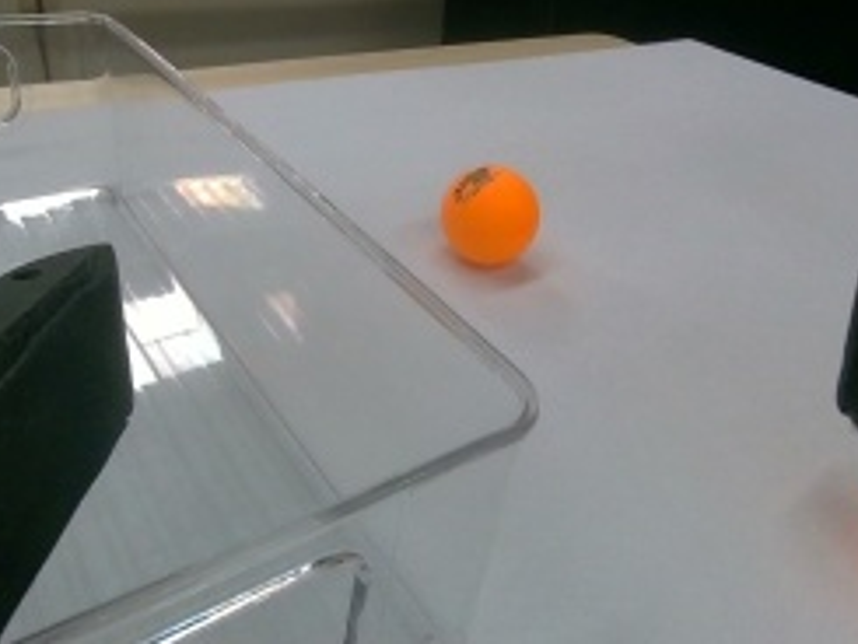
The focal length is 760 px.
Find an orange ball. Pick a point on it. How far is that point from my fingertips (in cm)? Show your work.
Where the fingertips would meet: at (471, 274), depth ≈ 11.4 cm
Orange ball: at (492, 204), depth ≈ 29.3 cm
Forward = object depth − fingertip depth = 29.3 − 11.4 = 17.9 cm
Right of the fingertips ≈ 2.3 cm
Down from the fingertips ≈ -1.5 cm
Distance = √(forward² + right² + down²) = √(17.9² + 2.3² + (-1.5)²) = 18.1 cm
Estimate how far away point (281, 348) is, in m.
0.208
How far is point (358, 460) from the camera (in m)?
0.183
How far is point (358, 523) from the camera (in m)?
0.107
